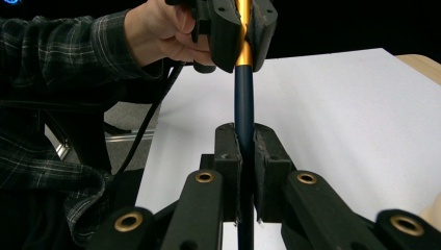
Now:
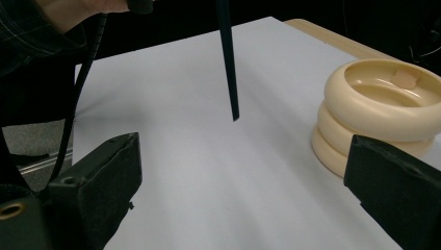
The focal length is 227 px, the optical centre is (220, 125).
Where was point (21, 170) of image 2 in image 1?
[108, 138]
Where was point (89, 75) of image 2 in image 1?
[177, 80]
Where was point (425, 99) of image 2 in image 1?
out of view
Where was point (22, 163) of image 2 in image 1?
[111, 132]
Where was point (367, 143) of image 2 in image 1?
on the gripper
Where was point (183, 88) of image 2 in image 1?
[259, 114]
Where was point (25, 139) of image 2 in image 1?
[118, 112]
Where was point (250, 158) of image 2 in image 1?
hidden
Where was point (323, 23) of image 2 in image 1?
out of view
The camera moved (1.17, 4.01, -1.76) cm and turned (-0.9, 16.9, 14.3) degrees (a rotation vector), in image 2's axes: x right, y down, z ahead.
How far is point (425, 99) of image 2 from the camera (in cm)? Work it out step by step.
Same point in image 1: out of view, so can't triangulate
Depth by eye ≈ 21.4 cm
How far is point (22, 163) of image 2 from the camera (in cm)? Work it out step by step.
Same point in image 1: (111, 132)
Lens distortion: small
Corrected for the turn = (111, 132) rotated by (0.9, -16.9, -14.3) degrees = (19, 172)
Disparity in y = 172 - 163 = 9 px, too small to triangulate
Depth by eye ≈ 110.5 cm
